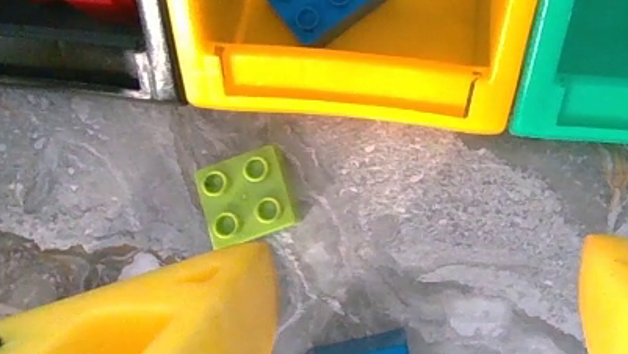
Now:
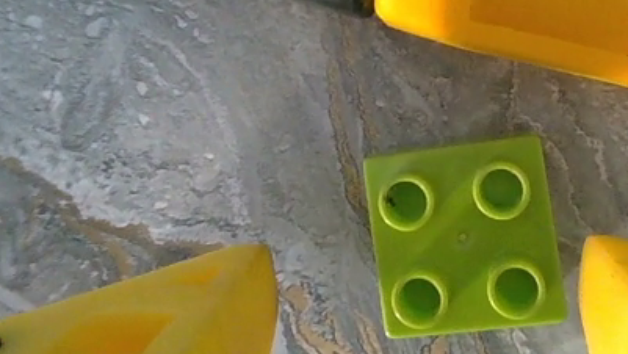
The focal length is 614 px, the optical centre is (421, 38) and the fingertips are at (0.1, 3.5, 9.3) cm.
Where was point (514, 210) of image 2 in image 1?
[262, 176]
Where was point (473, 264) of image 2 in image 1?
[249, 206]
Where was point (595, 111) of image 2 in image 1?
[309, 135]
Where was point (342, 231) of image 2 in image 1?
[191, 220]
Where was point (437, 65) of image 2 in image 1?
[230, 127]
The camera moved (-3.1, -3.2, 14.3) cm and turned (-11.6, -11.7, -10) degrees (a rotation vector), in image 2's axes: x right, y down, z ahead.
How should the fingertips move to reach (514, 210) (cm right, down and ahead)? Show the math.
In image 1: (262, 176)
Lens distortion: small
With the camera's turn undone = (262, 176) rotated by (11.6, 11.7, 10) degrees = (383, 30)
Shift in y = 30 - 210 = -180 px
Pixels from centre = 30 - 38 = -8 px
Depth = (focal length * move down - pixels from centre * move ahead) / shift = (614 * (-3.2) - (-8) * 14.3) / (-180) = (-1964.8 - (-114.4)) / (-180) = -1850.4 / (-180) = 10.3 cm
Right of the camera = (x - centre x) * depth / focal length = (514 - 421) * 10.3 / 614 = 1.6 cm
Down from the camera = (y - centre y) * depth / focal length = (210 - 38) * 10.3 / 614 = 2.9 cm
From the fingertips = (right, down, depth) - fingertips = (1.6, 2.9, 10.3) - (0.1, 3.5, 9.3) = (1.5, -0.6, 1.0) cm
Between the fingers? maybe
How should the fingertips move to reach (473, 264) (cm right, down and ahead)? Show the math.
In image 1: (249, 206)
Lens distortion: small
With the camera's turn undone = (249, 206) rotated by (11.6, 11.7, 10) degrees = (367, 55)
Shift in y = 55 - 264 = -209 px
Pixels from centre = 55 - 38 = 17 px
Depth = (focal length * move down - pixels from centre * move ahead) / shift = (614 * (-3.2) - 17 * 14.3) / (-209) = (-1964.8 - 243.1) / (-209) = -2207.9 / (-209) = 10.6 cm
Right of the camera = (x - centre x) * depth / focal length = (473 - 421) * 10.6 / 614 = 0.9 cm
Down from the camera = (y - centre y) * depth / focal length = (264 - 38) * 10.6 / 614 = 3.9 cm
From the fingertips = (right, down, depth) - fingertips = (0.9, 3.9, 10.6) - (0.1, 3.5, 9.3) = (0.8, 0.4, 1.3) cm
Between the fingers? maybe
